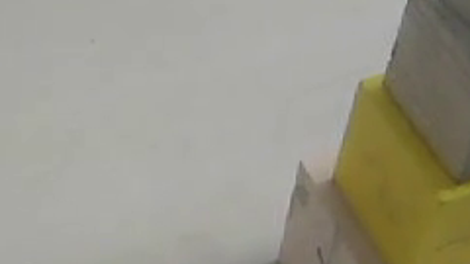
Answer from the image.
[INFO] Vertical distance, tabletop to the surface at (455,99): 167 millimeters
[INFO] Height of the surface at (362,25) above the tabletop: 0 millimeters
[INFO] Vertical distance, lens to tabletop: 402 millimeters
